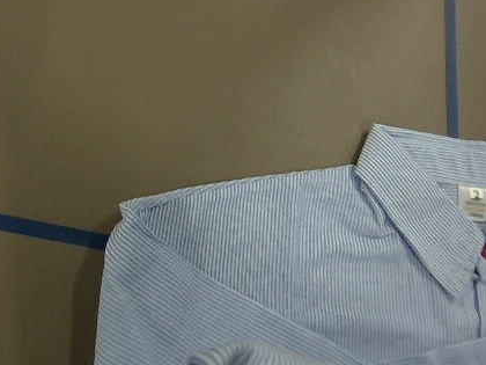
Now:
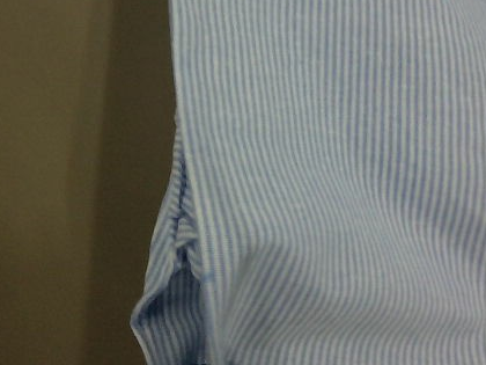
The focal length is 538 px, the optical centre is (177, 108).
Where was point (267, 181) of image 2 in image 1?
out of view
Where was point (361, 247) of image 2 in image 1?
out of view
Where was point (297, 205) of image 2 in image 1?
out of view
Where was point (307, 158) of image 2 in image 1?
out of view
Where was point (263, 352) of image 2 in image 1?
out of view
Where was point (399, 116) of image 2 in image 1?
out of view
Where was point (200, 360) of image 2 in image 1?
out of view
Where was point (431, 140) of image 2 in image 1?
out of view
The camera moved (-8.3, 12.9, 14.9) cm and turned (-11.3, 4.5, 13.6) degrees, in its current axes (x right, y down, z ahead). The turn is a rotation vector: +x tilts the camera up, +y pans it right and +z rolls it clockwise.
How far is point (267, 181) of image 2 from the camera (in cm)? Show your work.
In image 1: out of view, so can't triangulate
Depth: about 16.2 cm
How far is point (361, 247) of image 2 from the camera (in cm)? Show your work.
In image 1: out of view, so can't triangulate
Depth: about 16.5 cm
